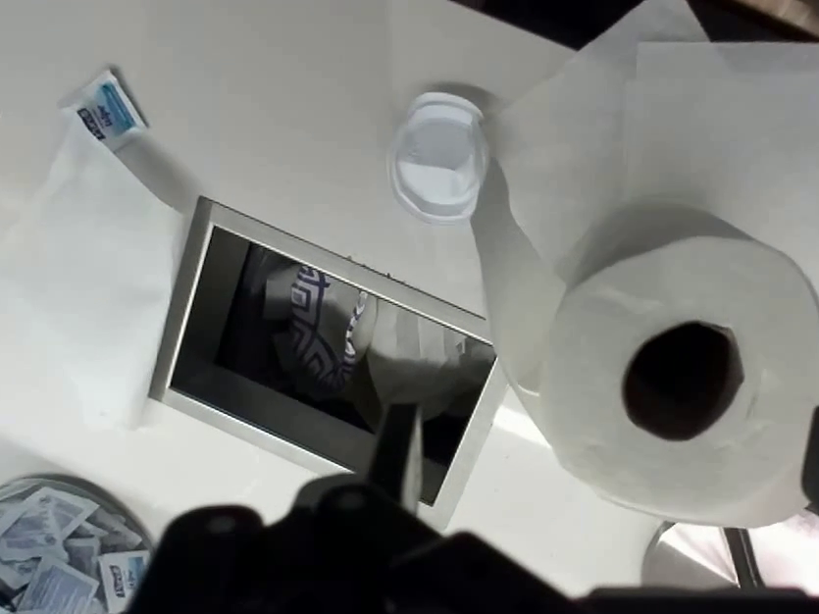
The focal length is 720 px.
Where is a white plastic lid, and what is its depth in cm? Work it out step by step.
Pixel: (437, 155)
Edge pixels: (420, 217), (457, 96)
Size in the image = √((457 - 420)² + (217 - 96)²) = 127 px
Physical size ≈ 9.0 cm
Depth = focal length × physical size / size in the image = 720 × 9.0 / 127 = 51.0 cm
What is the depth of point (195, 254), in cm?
59.0
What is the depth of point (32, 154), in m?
0.595
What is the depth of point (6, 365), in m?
0.654
